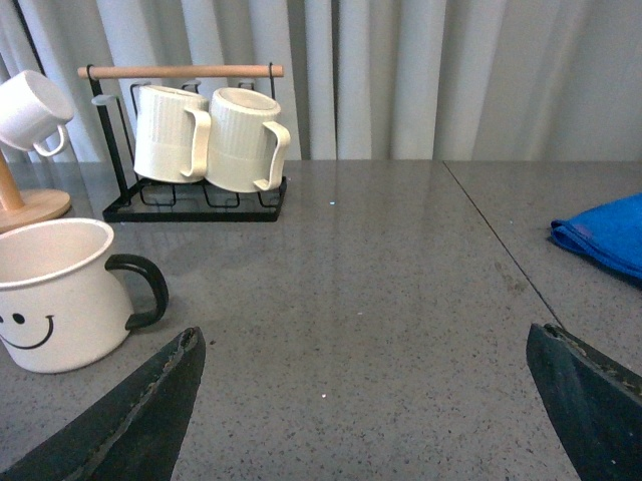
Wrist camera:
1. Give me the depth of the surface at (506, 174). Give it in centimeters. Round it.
about 64 centimeters
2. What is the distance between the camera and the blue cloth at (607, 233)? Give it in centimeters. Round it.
about 42 centimeters
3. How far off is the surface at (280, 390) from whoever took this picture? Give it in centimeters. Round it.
about 28 centimeters
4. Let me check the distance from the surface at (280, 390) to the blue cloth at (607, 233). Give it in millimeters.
about 383 millimeters
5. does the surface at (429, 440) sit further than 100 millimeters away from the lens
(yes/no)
yes
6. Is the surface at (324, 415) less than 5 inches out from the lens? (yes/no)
no
